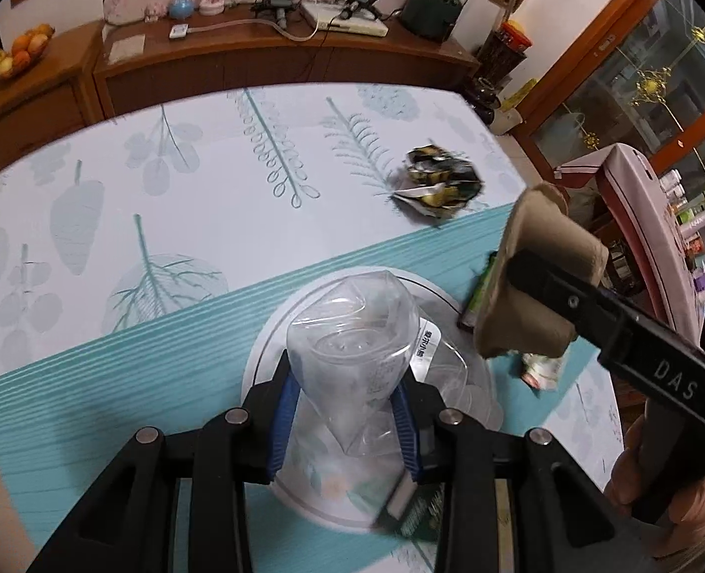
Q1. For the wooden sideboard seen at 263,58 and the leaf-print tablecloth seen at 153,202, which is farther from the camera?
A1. The wooden sideboard

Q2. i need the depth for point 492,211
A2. About 12.6 inches

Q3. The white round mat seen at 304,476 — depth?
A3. About 6.7 inches

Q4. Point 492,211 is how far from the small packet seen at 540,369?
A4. About 7.1 inches

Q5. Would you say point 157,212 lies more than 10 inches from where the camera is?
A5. No

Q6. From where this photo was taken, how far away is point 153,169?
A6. About 7.9 inches

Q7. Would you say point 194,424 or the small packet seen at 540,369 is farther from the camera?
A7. The small packet seen at 540,369

